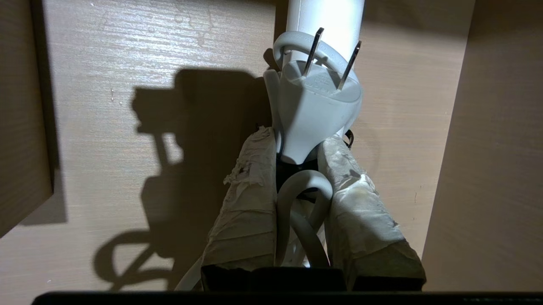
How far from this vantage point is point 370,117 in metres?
0.195

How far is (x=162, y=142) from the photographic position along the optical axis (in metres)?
0.157

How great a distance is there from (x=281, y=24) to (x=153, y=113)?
0.090 m

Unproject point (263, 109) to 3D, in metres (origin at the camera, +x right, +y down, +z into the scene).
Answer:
(-0.006, -0.026, 0.169)

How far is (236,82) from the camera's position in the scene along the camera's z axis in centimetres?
16.0

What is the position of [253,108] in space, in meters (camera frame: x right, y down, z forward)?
(-0.012, -0.027, 0.167)

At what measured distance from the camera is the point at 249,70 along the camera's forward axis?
161 millimetres

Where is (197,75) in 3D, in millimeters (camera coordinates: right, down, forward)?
(-43, -43, 153)

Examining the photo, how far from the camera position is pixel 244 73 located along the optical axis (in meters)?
0.160

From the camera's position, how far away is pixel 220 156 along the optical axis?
6.63 inches

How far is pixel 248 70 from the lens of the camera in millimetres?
161

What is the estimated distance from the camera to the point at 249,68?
161 mm

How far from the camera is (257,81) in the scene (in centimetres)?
16.4
